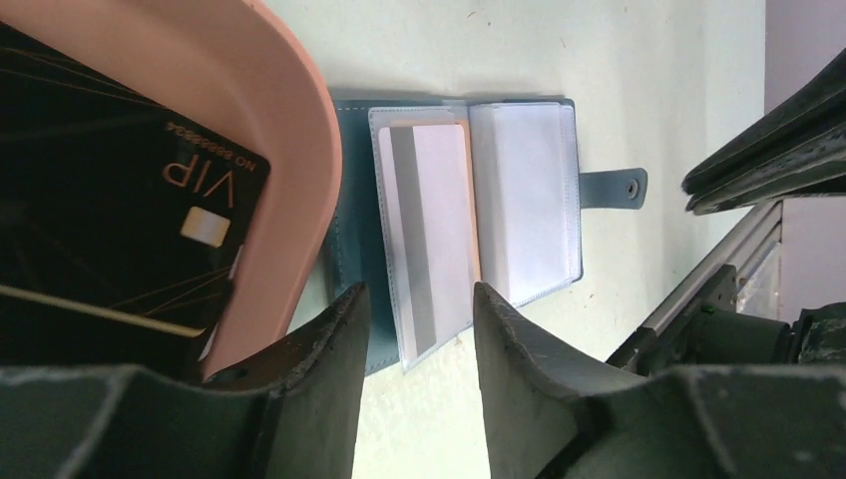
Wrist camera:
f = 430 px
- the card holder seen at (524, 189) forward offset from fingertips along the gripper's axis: 6.8cm
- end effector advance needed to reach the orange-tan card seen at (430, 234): 2.6cm
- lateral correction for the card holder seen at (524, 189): right
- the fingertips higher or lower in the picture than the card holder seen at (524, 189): lower
